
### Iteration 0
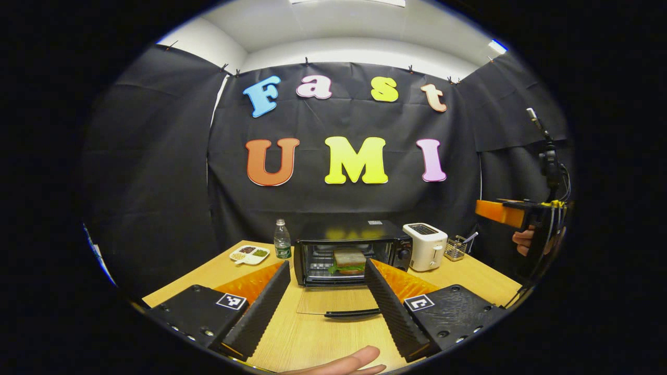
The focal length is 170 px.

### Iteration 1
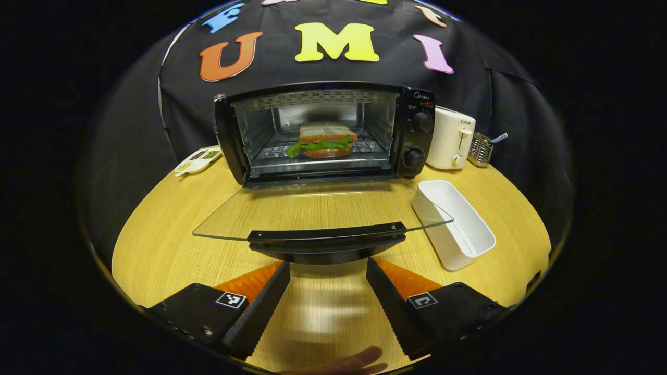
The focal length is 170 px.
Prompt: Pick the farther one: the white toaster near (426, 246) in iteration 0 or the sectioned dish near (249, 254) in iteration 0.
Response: the sectioned dish

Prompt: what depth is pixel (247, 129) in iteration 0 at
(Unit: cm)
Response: around 81.6 centimetres

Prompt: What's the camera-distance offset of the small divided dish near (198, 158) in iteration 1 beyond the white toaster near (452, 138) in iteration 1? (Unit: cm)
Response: around 12.9 centimetres

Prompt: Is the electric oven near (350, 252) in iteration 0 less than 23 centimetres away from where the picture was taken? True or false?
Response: false

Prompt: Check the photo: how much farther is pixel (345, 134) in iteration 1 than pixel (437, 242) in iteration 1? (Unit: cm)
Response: around 9.5 centimetres

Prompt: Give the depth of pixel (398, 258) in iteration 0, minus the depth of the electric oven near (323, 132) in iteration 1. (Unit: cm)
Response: 12.6 centimetres

